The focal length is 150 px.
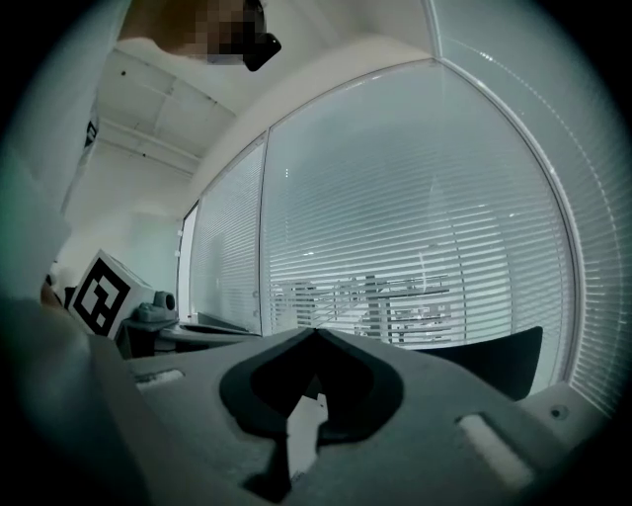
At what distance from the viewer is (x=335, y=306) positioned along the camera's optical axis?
1.481 feet

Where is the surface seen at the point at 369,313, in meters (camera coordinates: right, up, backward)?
(0.148, -0.176, -0.393)

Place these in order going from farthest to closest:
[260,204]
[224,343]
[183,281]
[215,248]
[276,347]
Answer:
1. [183,281]
2. [215,248]
3. [260,204]
4. [224,343]
5. [276,347]

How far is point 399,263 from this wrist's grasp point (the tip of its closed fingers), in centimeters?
35.3

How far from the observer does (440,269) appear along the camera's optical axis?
1.039 ft

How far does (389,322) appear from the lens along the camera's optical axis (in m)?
0.361

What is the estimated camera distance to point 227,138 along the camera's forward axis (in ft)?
4.282

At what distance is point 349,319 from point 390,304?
131 millimetres

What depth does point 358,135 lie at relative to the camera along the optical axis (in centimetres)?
49.4

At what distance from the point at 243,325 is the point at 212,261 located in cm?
56.5

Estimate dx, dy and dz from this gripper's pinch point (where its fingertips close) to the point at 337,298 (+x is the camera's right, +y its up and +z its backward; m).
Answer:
(0.068, -0.094, -0.346)

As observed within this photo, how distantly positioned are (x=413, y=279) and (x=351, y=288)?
178 mm

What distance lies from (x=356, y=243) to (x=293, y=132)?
75.0 cm

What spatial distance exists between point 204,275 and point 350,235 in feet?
3.784

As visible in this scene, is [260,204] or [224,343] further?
[260,204]

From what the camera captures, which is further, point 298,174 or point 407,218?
point 298,174

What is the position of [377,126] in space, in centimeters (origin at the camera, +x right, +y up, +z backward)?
(23.3, 48.7, -45.5)

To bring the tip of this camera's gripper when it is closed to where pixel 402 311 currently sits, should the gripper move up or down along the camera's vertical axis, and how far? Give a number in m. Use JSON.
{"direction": "down", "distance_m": 0.106}

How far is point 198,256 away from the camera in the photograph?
1.126 m

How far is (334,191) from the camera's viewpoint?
0.517 meters

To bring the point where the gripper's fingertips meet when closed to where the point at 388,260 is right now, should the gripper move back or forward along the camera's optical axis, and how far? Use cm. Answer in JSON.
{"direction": "forward", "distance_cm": 28.5}

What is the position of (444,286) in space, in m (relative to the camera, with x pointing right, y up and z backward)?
(0.321, -0.086, -0.305)

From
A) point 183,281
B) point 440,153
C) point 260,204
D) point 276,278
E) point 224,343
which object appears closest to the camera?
point 224,343

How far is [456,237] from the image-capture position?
0.303m

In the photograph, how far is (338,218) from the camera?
494 mm

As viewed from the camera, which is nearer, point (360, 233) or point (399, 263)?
point (399, 263)

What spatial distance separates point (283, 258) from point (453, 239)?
572 mm
